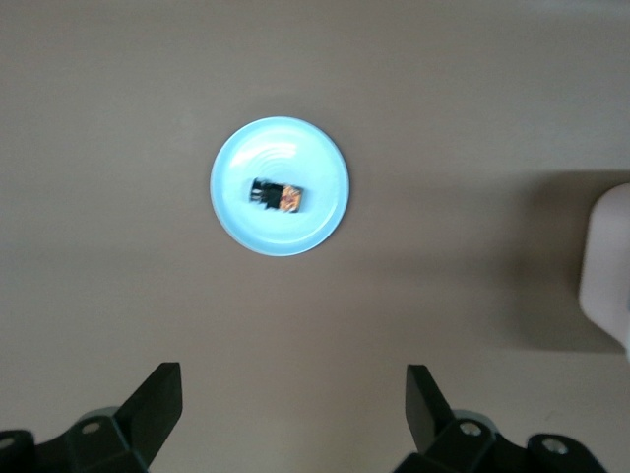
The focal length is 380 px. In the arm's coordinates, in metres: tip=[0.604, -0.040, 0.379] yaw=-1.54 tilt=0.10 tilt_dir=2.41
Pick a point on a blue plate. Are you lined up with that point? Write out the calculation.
Blue plate: pixel (281, 150)
Spot straight below the gripper: (330, 240)
Offset right in the image ≈ -0.064 m
Offset up in the image ≈ 0.126 m
Image right, in the arm's axes = (cos(yaw), sin(yaw)) = (cos(-1.54), sin(-1.54)) = (0.031, -1.000)
Image up, in the arm's axes = (-sin(yaw), cos(yaw)) = (1.000, 0.031)
Move = offset right · image right + offset up · image up = -0.064 · (0.031, -1.000) + 0.126 · (1.000, 0.031) = (0.124, 0.068) m
New position = tip + move = (0.604, -0.040) + (0.124, 0.068) = (0.728, 0.028) m
Distance to move = √(0.124² + 0.068²) = 0.141 m
Lined up (within 0.02 m)? 0.141 ≥ 0.02, so no
